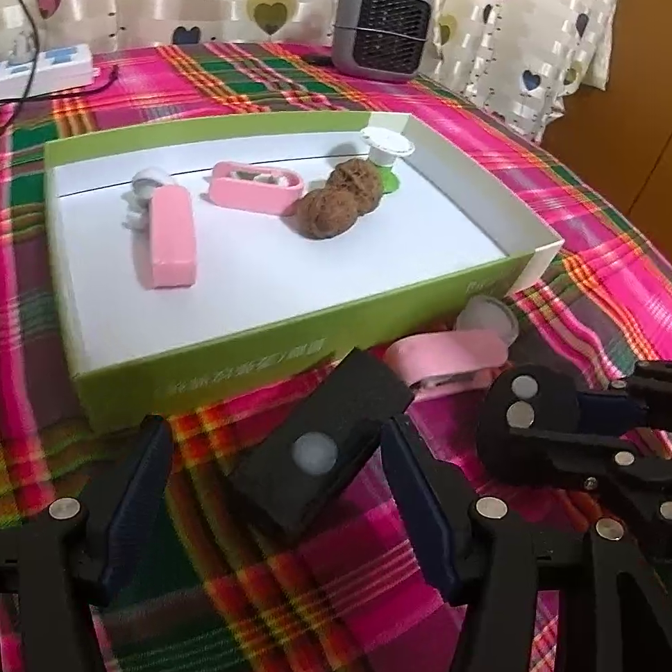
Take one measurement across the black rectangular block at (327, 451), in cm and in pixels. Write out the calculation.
True size ≈ 2.6 cm
Edge pixels: (289, 416), (354, 475)
Size in the image = √((354 - 289)² + (475 - 416)²) = 88 px
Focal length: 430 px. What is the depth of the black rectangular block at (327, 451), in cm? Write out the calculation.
Distance from the camera = focal length × true size / size in the image = 430 × 2.6 / 88 = 12.7 cm
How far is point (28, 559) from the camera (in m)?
0.058
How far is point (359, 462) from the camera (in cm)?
12.0
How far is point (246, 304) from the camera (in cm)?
17.6
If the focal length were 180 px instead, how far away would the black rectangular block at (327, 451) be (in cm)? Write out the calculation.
Distance from the camera = focal length × true size / size in the image = 180 × 2.6 / 88 = 5.3 cm
